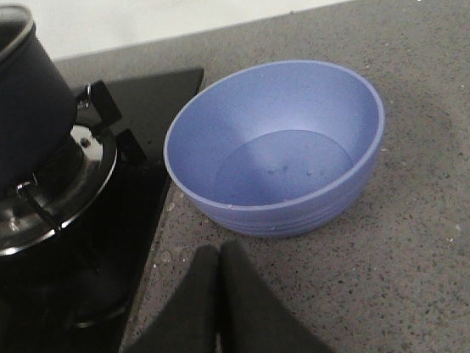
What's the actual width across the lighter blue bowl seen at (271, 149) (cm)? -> I'd estimate 14.0 cm.
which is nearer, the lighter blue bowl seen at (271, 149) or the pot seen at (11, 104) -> the pot
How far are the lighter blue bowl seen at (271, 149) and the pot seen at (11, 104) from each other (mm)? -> Roughly 200 mm.
